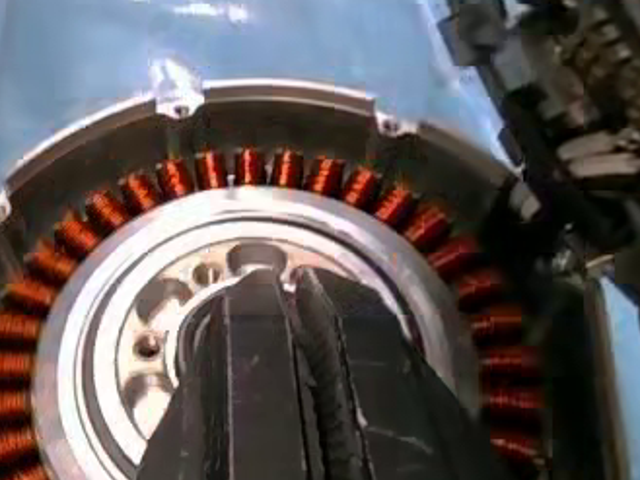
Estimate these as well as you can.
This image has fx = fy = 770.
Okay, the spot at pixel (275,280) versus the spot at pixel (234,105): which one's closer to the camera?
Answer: spot at pixel (275,280)
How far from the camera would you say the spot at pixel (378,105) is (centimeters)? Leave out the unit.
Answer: 12.3
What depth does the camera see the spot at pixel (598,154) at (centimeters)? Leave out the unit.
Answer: 9.5
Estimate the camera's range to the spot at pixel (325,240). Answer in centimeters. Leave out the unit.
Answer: 11.6
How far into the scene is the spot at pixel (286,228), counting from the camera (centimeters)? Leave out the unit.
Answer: 11.6
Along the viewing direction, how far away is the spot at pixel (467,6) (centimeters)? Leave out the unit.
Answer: 10.6
